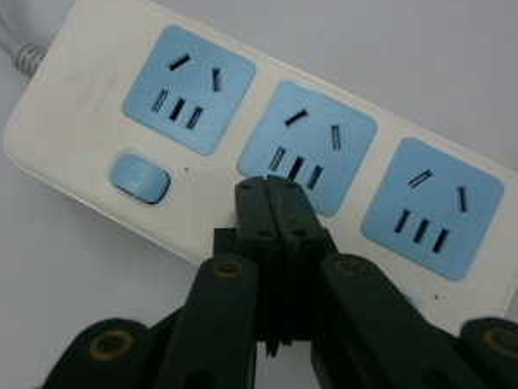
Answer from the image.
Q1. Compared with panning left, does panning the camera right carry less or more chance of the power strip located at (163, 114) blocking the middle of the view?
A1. less

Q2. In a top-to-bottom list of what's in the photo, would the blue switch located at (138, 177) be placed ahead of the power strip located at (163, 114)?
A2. no

